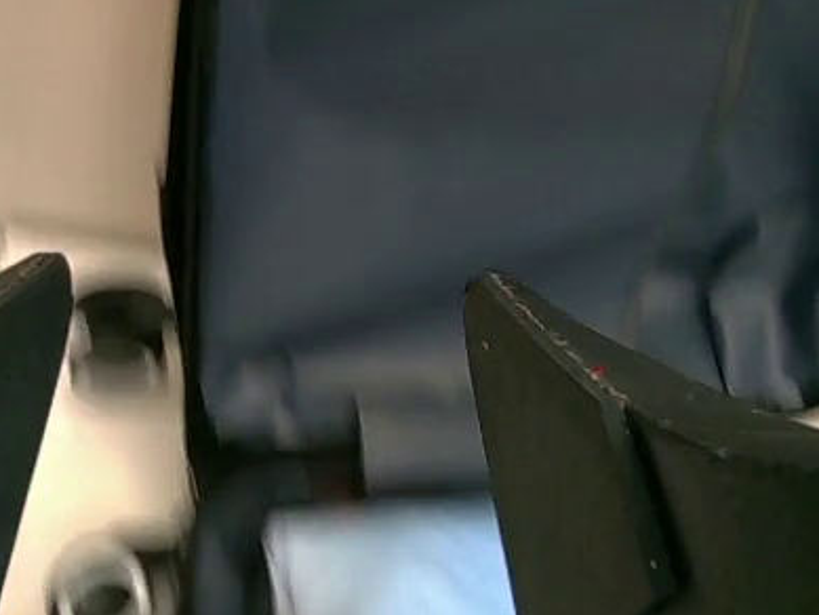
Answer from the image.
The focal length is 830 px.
L/R of the blue cloth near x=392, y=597 w.r.t. gripper: Right
